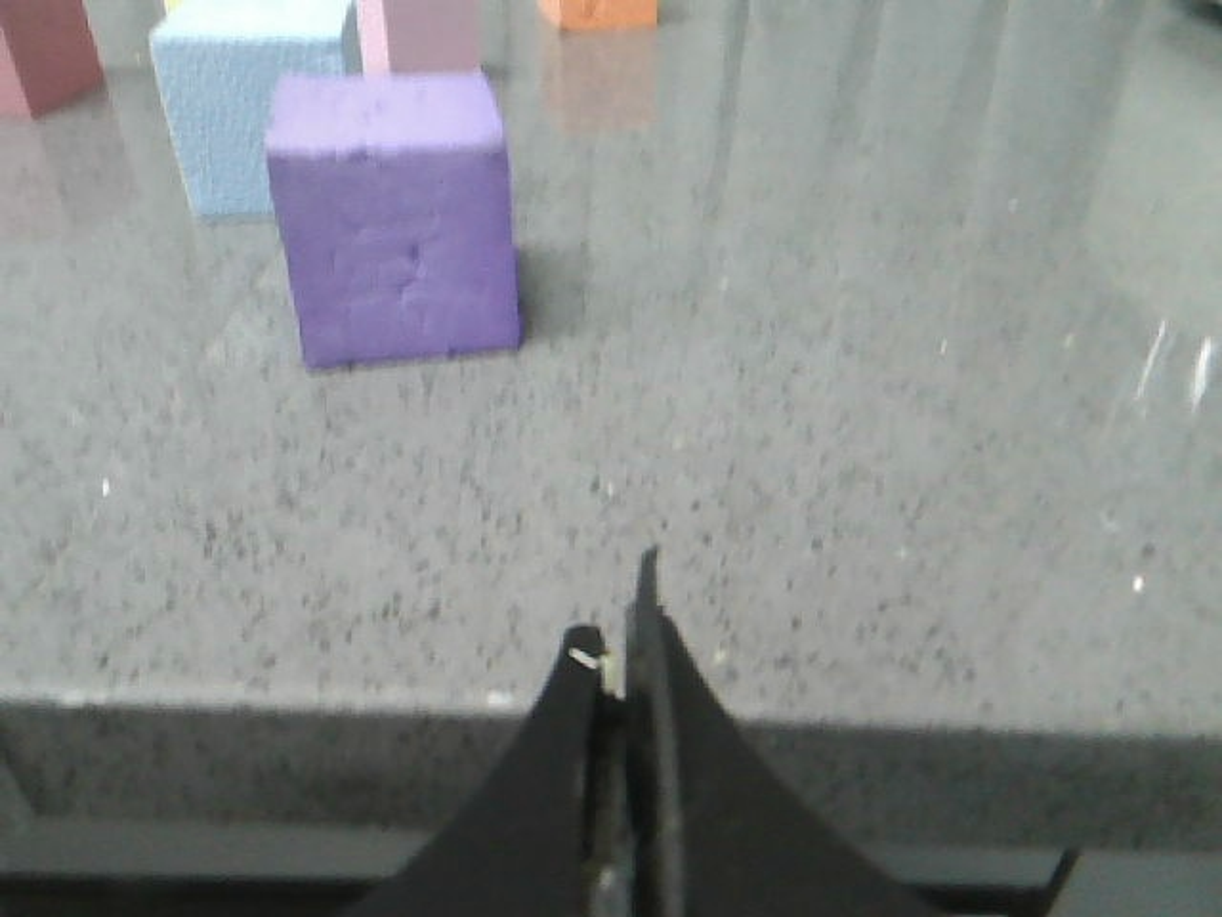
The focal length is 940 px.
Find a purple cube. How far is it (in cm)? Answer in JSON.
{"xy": [388, 167], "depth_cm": 23.1}
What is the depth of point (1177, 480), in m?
0.223
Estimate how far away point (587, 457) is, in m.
0.229
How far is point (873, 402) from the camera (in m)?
0.248
